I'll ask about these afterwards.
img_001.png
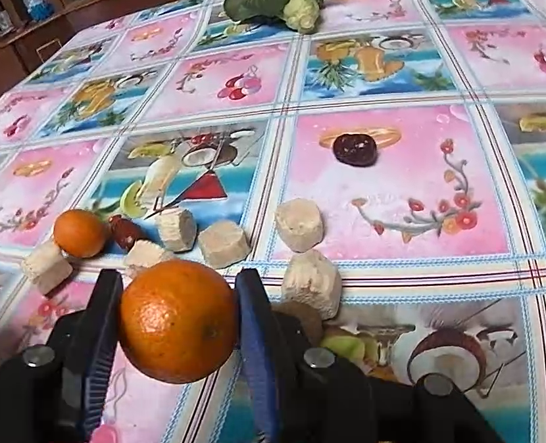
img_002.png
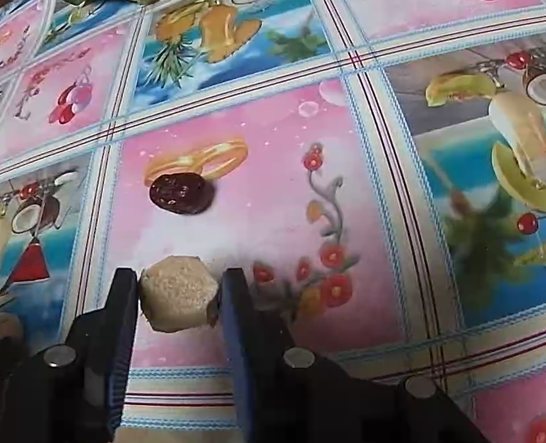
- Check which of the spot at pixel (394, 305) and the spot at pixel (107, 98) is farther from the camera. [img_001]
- The spot at pixel (107, 98)
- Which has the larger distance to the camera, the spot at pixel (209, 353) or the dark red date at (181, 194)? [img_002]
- The dark red date at (181, 194)
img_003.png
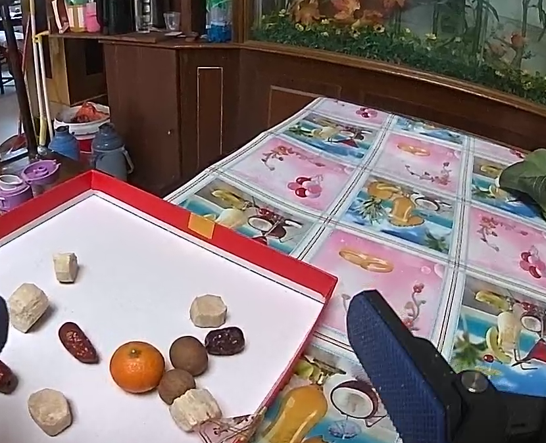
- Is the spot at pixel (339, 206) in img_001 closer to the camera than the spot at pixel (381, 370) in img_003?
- No
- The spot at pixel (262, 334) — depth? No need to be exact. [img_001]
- 9 centimeters
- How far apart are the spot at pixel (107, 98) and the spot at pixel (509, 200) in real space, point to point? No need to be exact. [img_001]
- 39 centimeters
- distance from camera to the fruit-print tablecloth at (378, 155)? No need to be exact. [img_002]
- 16 centimeters
